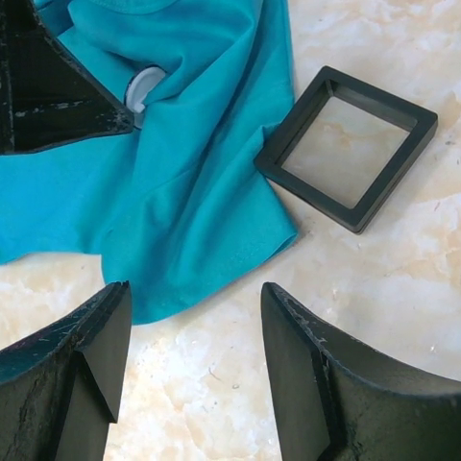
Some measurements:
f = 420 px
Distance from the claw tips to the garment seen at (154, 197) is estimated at 4.6 inches.
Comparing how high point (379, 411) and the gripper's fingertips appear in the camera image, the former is lower.
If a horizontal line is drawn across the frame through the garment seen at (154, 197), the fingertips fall below it.
